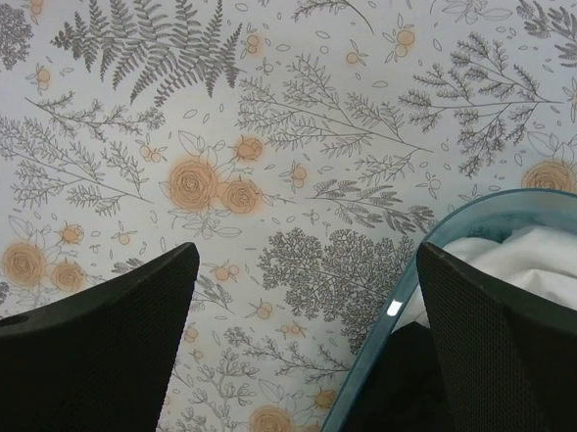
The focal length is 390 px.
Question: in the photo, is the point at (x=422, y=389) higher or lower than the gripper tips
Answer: lower

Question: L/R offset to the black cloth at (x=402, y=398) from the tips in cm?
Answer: 6.1 to the right

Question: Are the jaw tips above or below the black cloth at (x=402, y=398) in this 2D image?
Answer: above

